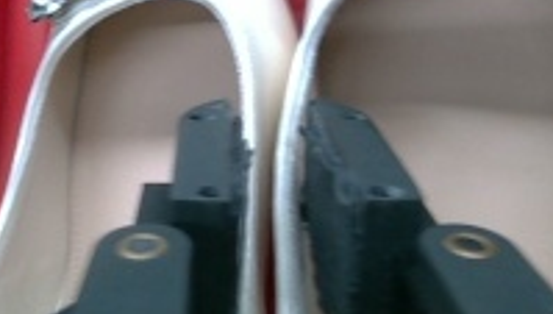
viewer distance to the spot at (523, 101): 12.7 cm
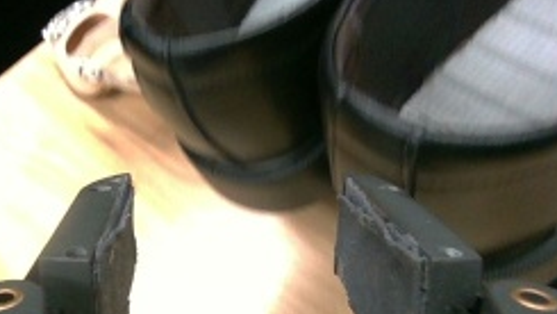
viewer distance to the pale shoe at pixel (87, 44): 46.4 cm
